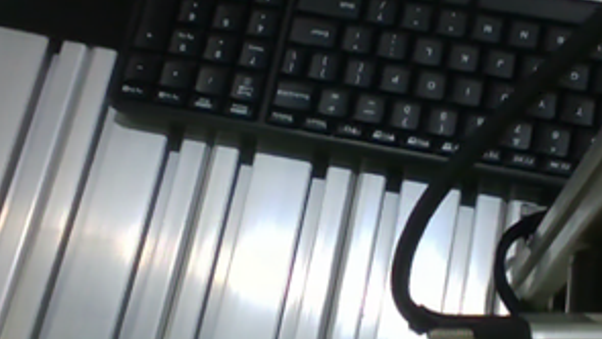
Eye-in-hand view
- Distance of the keyboard located at (390, 52) from the lens (centimeters)?
- About 48.3 cm.
- The spot at pixel (374, 117): more than 100 cm from the lens or not?
- Nope.
- From where this photo was taken, how far away is the spot at pixel (394, 121) (centimeters)?
- About 47.0 cm.
- The spot at pixel (374, 117) to the spot at pixel (394, 121), how far (centimeters)?
- About 1.1 cm.
- is the spot at pixel (127, 270) closer than 70 cm to the camera
- Yep.
- I need to know if the spot at pixel (21, 94) is closer than 32 cm to the camera.
- Nope.
- Using depth, how far is the spot at pixel (21, 94) from the keyboard located at (390, 52) (centimeters)?
- About 20.3 cm.
- Camera-to-spot at pixel (429, 288) range (centimeters)?
- About 46.2 cm.
